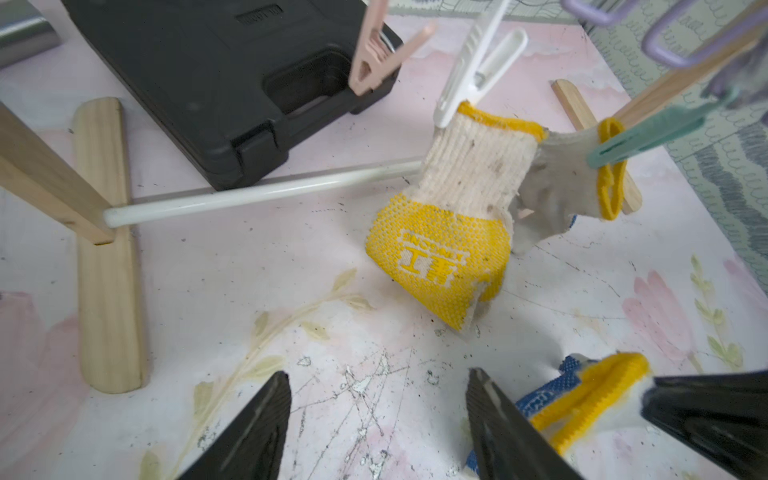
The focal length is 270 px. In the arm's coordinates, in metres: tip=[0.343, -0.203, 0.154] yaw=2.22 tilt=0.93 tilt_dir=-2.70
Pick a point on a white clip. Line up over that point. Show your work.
White clip: at (473, 79)
Spot straight below the gripper: (333, 375)
Error right in the picture ≈ 0.051 m
Error up in the picture ≈ 0.145 m
Picture right, in the arm's axes = (cos(yaw), sin(yaw)) = (cos(2.22), sin(2.22)) = (-0.605, 0.797)
Picture up, in the arm's axes = (-sin(yaw), cos(yaw)) = (-0.797, -0.605)
Move = error right × picture right + error up × picture up = 0.051 × (-0.605, 0.797) + 0.145 × (-0.797, -0.605) = (-0.146, -0.047) m
Goal = tip + move = (0.343, -0.203) + (-0.146, -0.047) = (0.197, -0.250) m
Distance to move = √((-0.146)² + (-0.047)²) = 0.153 m
Lined up to begin with (within 0.02 m)? 0.153 ≥ 0.02, so no
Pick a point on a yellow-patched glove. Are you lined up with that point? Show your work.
Yellow-patched glove: at (438, 241)
Spot straight below the gripper: (333, 375)
Error right in the picture ≈ 0.064 m
Error up in the picture ≈ 0.086 m
Picture right, in the arm's axes = (cos(yaw), sin(yaw)) = (cos(2.22), sin(2.22)) = (-0.605, 0.797)
Picture up, in the arm's axes = (-sin(yaw), cos(yaw)) = (-0.797, -0.605)
Move = error right × picture right + error up × picture up = 0.064 × (-0.605, 0.797) + 0.086 × (-0.797, -0.605) = (-0.107, -0.001) m
Goal = tip + move = (0.343, -0.203) + (-0.107, -0.001) = (0.236, -0.204) m
Distance to move = √((-0.107)² + (-0.001)²) = 0.107 m
Lined up (within 0.02 m)? 0.107 ≥ 0.02, so no
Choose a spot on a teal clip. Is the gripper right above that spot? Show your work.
Teal clip: at (678, 121)
Spot straight below the gripper: (333, 375)
Error right in the picture ≈ 0.174 m
Error up in the picture ≈ 0.129 m
Picture right, in the arm's axes = (cos(yaw), sin(yaw)) = (cos(2.22), sin(2.22)) = (-0.605, 0.797)
Picture up, in the arm's axes = (-sin(yaw), cos(yaw)) = (-0.797, -0.605)
Move = error right × picture right + error up × picture up = 0.174 × (-0.605, 0.797) + 0.129 × (-0.797, -0.605) = (-0.208, 0.061) m
Goal = tip + move = (0.343, -0.203) + (-0.208, 0.061) = (0.135, -0.142) m
Distance to move = √((-0.208)² + 0.061²) = 0.217 m
Lined up (within 0.02 m)? 0.217 ≥ 0.02, so no
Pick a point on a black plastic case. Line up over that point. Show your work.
Black plastic case: at (236, 71)
Spot straight below the gripper: (333, 375)
Error right in the picture ≈ -0.100 m
Error up in the picture ≈ 0.206 m
Picture right, in the arm's axes = (cos(yaw), sin(yaw)) = (cos(2.22), sin(2.22)) = (-0.605, 0.797)
Picture up, in the arm's axes = (-sin(yaw), cos(yaw)) = (-0.797, -0.605)
Move = error right × picture right + error up × picture up = -0.100 × (-0.605, 0.797) + 0.206 × (-0.797, -0.605) = (-0.104, -0.204) m
Goal = tip + move = (0.343, -0.203) + (-0.104, -0.204) = (0.239, -0.407) m
Distance to move = √((-0.104)² + (-0.204)²) = 0.229 m
Lined up to begin with (within 0.02 m)? 0.229 ≥ 0.02, so no
